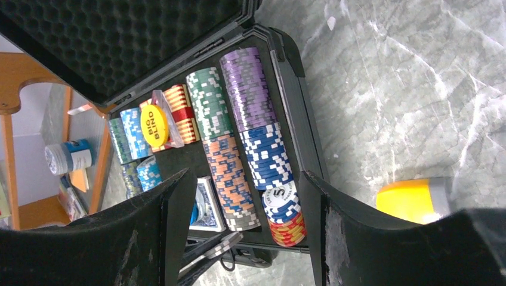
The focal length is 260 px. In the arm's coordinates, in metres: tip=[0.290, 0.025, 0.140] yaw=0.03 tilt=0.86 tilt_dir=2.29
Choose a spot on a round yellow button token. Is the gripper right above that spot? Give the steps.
Round yellow button token: pixel (153, 118)
Where the gripper would land: (333, 134)
Gap right in the image ≈ -0.180 m
Gap up in the image ≈ 0.009 m
Image right, in the arm's axes = (cos(yaw), sin(yaw)) = (cos(0.03), sin(0.03)) = (1.000, 0.030)
Image up, in the arm's axes = (-sin(yaw), cos(yaw)) = (-0.030, 1.000)
Move = gap right × image right + gap up × image up = -0.180 × (1.000, 0.030) + 0.009 × (-0.030, 1.000) = (-0.180, 0.004) m
Goal = tip + move = (0.290, 0.025) + (-0.180, 0.004) = (0.110, 0.029) m
Distance to move = √((-0.180)² + 0.004²) = 0.180 m
Lined up (within 0.02 m)? 0.180 ≥ 0.02, so no
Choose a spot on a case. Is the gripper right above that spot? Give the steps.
Case: pixel (122, 47)
Where the gripper would land: (333, 134)
Gap right in the image ≈ -0.247 m
Gap up in the image ≈ 0.090 m
Image right, in the arm's axes = (cos(yaw), sin(yaw)) = (cos(0.03), sin(0.03)) = (1.000, 0.030)
Image up, in the arm's axes = (-sin(yaw), cos(yaw)) = (-0.030, 1.000)
Move = gap right × image right + gap up × image up = -0.247 × (1.000, 0.030) + 0.090 × (-0.030, 1.000) = (-0.250, 0.083) m
Goal = tip + move = (0.290, 0.025) + (-0.250, 0.083) = (0.040, 0.108) m
Distance to move = √((-0.250)² + 0.083²) = 0.263 m
Lined up (within 0.02 m)? 0.263 ≥ 0.02, so no
